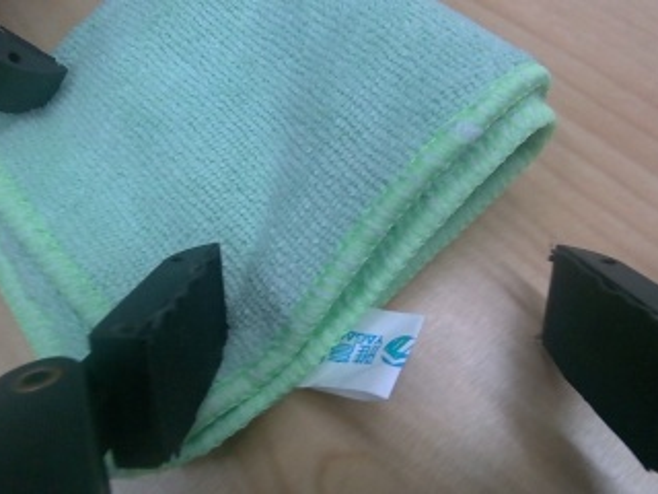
> How far is the surface at (x=307, y=264) from the small white label @ (x=371, y=353)?
1 in
> the depth at the small white label @ (x=371, y=353)?
4 in
> How far does the camera sit from the cloth @ (x=241, y=155)?
4 in
> Looking at this photo, what's the depth of the surface at (x=17, y=60)?
5 in
> Would the surface at (x=527, y=338) be more than 9 in from the camera in this shot?
no
> depth from camera for the surface at (x=307, y=264)
3 in
